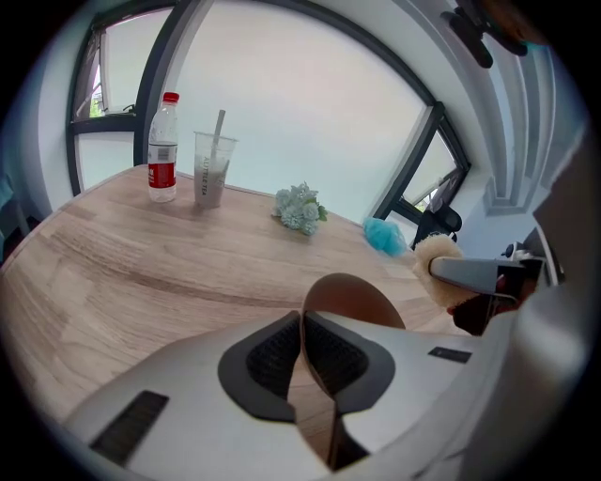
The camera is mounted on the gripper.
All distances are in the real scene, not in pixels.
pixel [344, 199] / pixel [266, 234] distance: 83.2 cm
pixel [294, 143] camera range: 69.1 cm
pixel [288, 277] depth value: 22.5 cm
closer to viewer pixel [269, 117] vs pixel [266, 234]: pixel [266, 234]
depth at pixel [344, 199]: 97.5 cm
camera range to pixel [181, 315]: 11.6 cm
